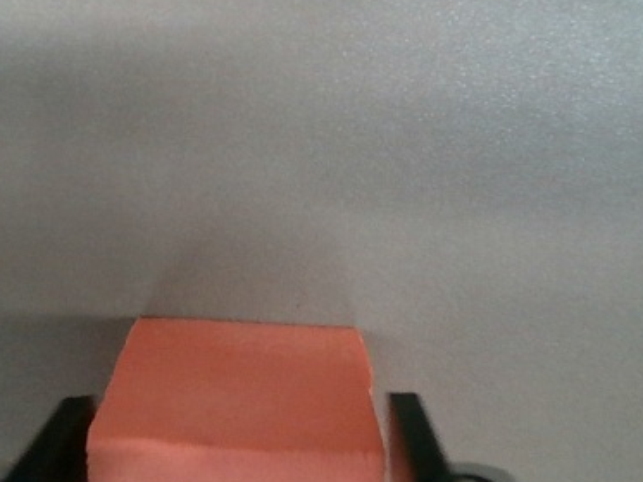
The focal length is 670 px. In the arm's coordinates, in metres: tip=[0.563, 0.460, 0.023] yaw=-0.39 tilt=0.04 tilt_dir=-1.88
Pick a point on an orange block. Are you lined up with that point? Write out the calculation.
Orange block: at (237, 453)
Spot straight below the gripper: (241, 419)
Error right in the image ≈ 0.001 m
Error up in the image ≈ 0.010 m (measured parallel to the ground, though from here the point appears below the landing spot)
Image right, in the arm's axes = (cos(yaw), sin(yaw)) = (cos(-0.39), sin(-0.39)) = (0.925, -0.380)
Image up, in the arm's axes = (-sin(yaw), cos(yaw)) = (0.380, 0.925)
Move = error right × image right + error up × image up = 0.001 × (0.925, -0.380) + 0.010 × (0.380, 0.925) = (0.005, 0.009) m
Target = tip + move = (0.563, 0.460) + (0.005, 0.009) = (0.568, 0.469) m
Length of the move = √(0.005² + 0.009²) = 0.010 m
Lined up (within 0.02 m)? 0.010 < 0.02, so yes
